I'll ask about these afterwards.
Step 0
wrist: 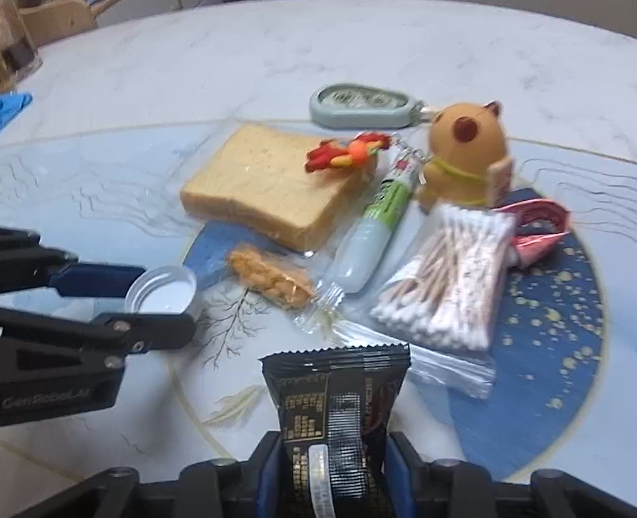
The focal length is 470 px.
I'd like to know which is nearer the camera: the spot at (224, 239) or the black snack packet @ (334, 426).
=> The nearer one is the black snack packet @ (334, 426).
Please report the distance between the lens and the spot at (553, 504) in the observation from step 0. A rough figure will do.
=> Its depth is about 7 cm.
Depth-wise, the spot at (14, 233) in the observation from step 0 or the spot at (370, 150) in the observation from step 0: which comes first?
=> The nearer one is the spot at (14, 233) in the observation from step 0.
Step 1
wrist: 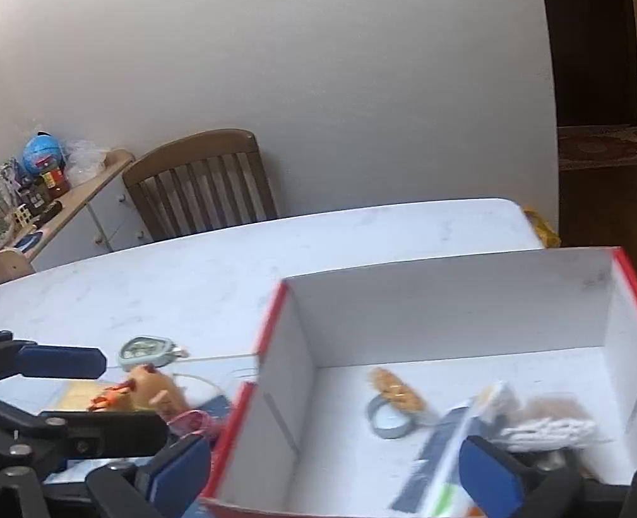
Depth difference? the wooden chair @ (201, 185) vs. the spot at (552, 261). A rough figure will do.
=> The wooden chair @ (201, 185) is 105 cm farther back.
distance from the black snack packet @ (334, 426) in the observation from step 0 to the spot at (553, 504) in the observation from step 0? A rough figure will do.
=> 7 cm
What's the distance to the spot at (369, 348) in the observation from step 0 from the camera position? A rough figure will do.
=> About 14 cm.
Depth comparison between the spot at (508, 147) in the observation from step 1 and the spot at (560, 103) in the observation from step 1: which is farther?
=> The spot at (560, 103) in the observation from step 1 is farther.
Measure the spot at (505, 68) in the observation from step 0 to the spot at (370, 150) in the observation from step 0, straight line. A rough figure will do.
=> Around 22 cm.
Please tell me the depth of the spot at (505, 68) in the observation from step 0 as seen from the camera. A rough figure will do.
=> Close to 38 cm.
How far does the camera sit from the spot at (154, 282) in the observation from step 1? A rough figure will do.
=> Maybe 68 cm.
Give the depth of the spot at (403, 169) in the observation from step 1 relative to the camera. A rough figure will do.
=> The spot at (403, 169) in the observation from step 1 sits about 133 cm away.
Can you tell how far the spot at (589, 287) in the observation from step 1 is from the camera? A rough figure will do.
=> Roughly 33 cm from the viewpoint.
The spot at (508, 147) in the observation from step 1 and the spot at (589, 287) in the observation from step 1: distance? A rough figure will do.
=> roughly 104 cm
